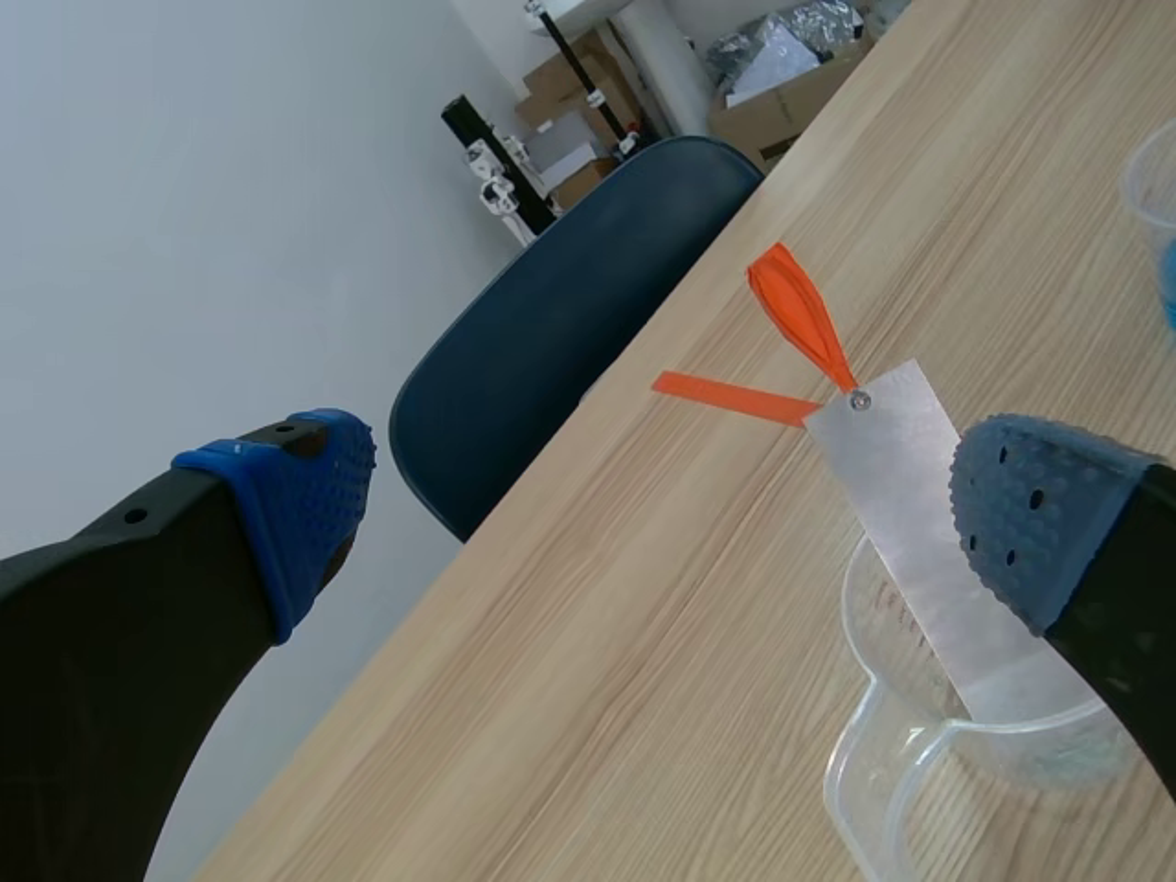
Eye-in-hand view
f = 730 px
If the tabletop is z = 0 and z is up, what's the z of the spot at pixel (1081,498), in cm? 22.6cm
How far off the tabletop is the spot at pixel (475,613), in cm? 0.0cm
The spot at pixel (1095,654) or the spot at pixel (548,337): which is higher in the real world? the spot at pixel (1095,654)
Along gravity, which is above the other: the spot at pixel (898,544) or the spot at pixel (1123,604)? the spot at pixel (1123,604)
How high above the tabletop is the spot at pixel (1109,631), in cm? 21.6cm
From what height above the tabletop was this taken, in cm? 30.7cm
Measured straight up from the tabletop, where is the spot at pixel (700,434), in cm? 0.0cm
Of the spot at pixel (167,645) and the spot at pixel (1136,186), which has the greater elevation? the spot at pixel (167,645)
